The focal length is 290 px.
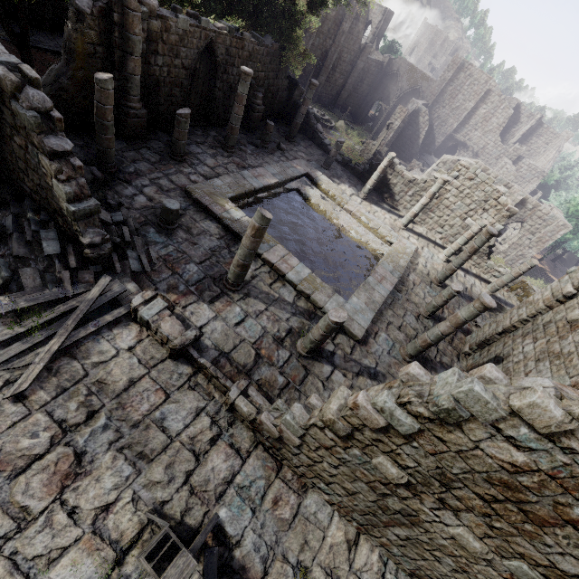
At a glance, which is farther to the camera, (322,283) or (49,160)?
(322,283)

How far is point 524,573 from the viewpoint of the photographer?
15.3ft

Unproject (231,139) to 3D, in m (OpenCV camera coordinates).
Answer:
(-3.16, -8.11, 15.67)

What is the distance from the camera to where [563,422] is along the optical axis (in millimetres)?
3260

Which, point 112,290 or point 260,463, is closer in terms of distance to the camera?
point 260,463

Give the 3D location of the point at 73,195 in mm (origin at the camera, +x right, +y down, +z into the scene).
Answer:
(-5357, -2325, 7188)

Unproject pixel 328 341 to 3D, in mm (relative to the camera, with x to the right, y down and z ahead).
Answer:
(1461, 1932, 10750)

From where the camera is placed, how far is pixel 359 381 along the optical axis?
33.5ft

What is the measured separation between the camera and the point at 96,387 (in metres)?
6.77

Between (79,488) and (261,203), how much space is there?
42.0 feet

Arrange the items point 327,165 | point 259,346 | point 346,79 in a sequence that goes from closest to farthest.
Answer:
point 259,346
point 327,165
point 346,79

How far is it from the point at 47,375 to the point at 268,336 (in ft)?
18.8

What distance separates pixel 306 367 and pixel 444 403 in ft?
19.5

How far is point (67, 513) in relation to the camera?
17.7ft

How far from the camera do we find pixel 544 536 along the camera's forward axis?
4.15 m

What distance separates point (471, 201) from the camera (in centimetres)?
1938

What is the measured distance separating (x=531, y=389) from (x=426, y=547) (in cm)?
492

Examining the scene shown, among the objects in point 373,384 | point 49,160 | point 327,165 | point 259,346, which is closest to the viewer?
point 49,160

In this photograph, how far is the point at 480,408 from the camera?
3750 millimetres

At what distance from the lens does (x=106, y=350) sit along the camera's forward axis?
7.34 metres

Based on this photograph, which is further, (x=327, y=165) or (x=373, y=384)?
(x=327, y=165)

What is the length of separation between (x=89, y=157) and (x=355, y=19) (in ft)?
136

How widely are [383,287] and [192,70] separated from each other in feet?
46.1
